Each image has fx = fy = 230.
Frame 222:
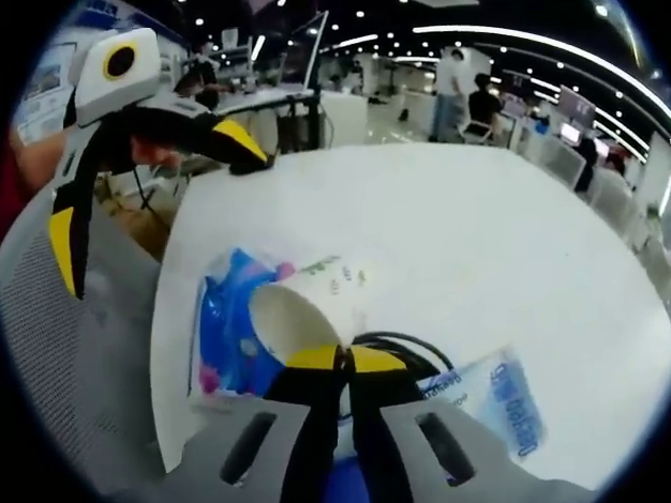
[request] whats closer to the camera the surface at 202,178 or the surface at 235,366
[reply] the surface at 235,366
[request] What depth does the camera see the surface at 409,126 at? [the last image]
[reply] 384.8 centimetres
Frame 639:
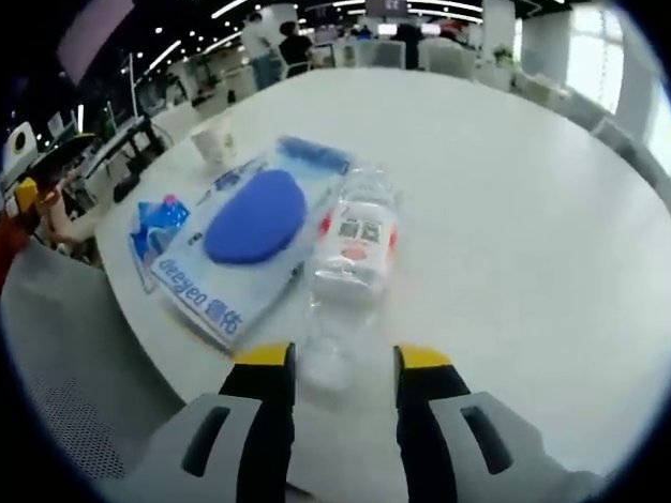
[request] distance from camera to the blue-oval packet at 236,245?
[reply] 17.6 centimetres
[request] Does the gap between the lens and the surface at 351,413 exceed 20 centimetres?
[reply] no
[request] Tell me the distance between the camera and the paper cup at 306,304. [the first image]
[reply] 12.3 centimetres
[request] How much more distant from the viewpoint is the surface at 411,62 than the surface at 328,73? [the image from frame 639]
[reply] 68.1 centimetres
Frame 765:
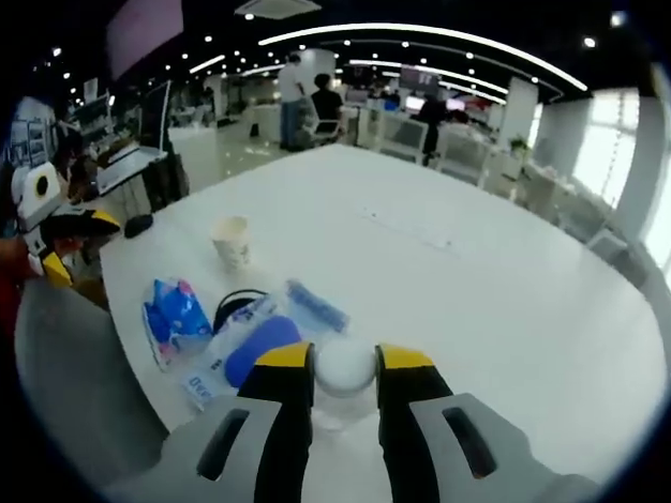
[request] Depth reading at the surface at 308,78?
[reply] 276.2 centimetres
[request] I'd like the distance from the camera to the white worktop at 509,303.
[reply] 34.9 centimetres
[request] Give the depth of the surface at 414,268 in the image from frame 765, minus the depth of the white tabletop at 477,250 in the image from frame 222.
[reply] 15.8 centimetres
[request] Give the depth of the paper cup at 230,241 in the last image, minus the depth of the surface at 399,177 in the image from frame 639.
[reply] 8.2 centimetres
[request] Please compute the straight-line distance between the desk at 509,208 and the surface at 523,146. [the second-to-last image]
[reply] 23.1 centimetres
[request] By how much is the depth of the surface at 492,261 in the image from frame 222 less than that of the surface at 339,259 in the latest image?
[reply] 18.0 centimetres
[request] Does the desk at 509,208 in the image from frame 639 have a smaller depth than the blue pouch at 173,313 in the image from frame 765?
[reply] yes
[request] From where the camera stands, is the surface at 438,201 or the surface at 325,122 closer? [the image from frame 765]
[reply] the surface at 438,201
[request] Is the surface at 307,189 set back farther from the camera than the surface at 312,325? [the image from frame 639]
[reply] yes
